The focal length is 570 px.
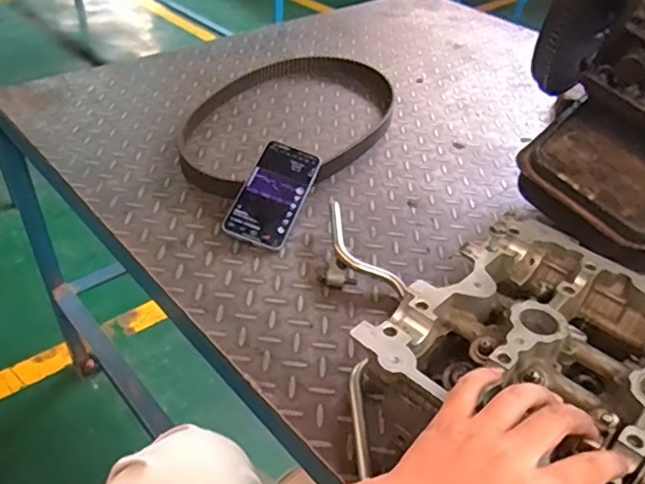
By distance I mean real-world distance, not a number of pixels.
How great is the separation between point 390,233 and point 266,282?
173 mm

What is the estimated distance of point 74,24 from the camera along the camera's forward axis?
243.0 centimetres

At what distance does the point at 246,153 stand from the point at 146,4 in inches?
82.91

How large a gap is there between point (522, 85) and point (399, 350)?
749mm

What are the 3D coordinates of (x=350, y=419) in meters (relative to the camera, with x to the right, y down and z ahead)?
(0.025, 0.156, 0.504)

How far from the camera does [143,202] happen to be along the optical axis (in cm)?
71.5

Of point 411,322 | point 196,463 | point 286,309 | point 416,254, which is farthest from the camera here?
point 416,254

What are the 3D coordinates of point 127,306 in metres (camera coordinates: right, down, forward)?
(-0.469, 0.154, 1.376)

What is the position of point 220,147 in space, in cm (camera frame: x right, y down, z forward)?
(-14.4, -13.3, 80.7)

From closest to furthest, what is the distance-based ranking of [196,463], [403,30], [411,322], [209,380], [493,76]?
[196,463]
[411,322]
[493,76]
[403,30]
[209,380]

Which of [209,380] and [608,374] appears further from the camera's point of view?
[209,380]

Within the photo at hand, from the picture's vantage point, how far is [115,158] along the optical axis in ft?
2.537

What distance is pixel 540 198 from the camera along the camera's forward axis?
69.9 centimetres

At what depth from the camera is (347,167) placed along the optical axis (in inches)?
31.48

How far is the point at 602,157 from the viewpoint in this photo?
2.262 ft

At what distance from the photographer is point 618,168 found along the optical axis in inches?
26.83

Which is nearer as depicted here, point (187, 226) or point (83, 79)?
point (187, 226)

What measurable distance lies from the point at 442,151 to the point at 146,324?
0.885m

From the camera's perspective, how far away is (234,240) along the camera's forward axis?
667mm

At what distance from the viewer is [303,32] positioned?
1.102m

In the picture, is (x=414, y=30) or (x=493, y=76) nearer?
(x=493, y=76)

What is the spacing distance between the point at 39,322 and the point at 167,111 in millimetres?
725

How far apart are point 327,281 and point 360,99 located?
0.423m
